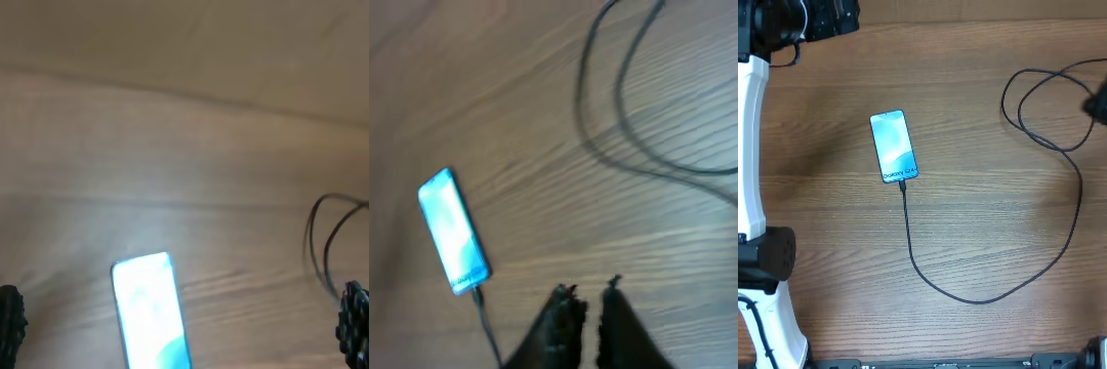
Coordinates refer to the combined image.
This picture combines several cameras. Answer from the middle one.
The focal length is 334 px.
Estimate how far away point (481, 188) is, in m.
0.434
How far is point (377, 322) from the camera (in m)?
0.555
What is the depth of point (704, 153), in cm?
30.6
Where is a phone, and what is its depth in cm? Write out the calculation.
Position in the image: (454, 230)
Opposite edges: (431, 177), (474, 286)
Span in pixels = sqrt((474 - 431)^2 + (286 - 177)^2) = 117 px
Physical span ≈ 16.2 cm
Distance = focal length * physical span / span in pixels = 334 * 16.2 / 117 = 46.2 cm
